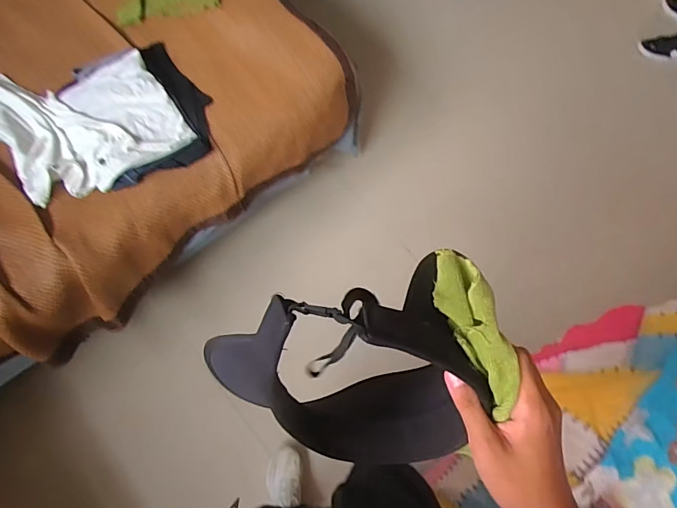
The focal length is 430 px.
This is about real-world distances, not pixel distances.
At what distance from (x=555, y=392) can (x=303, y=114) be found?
879 millimetres

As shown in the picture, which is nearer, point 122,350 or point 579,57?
point 122,350

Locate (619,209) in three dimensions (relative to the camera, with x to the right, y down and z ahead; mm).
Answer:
(1319, -212, 2166)

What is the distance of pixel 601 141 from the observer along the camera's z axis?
7.089 feet

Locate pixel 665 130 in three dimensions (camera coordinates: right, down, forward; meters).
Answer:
(1.518, -0.577, 2.159)

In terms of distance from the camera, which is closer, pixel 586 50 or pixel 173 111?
pixel 173 111

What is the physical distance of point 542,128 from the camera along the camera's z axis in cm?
217.3

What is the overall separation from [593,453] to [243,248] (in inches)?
40.72

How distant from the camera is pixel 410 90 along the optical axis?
2024 mm

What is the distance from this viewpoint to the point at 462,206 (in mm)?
1952

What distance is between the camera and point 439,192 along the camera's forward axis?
191.3 cm

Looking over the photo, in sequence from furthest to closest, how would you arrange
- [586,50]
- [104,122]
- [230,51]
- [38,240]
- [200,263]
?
[586,50] > [200,263] > [230,51] > [104,122] > [38,240]

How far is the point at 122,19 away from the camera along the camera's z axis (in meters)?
1.177

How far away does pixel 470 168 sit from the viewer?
82.24 inches

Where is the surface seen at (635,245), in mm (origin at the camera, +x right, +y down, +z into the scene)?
(1381, -40, 2153)

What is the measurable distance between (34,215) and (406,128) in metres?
1.496

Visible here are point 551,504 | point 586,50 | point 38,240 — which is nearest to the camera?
point 551,504

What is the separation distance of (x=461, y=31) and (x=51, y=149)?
1781mm

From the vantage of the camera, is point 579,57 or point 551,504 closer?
point 551,504

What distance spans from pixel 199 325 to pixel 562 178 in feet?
5.973

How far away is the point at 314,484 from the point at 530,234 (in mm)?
1541

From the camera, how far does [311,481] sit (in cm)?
123.3

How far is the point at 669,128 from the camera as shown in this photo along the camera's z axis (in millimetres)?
2162
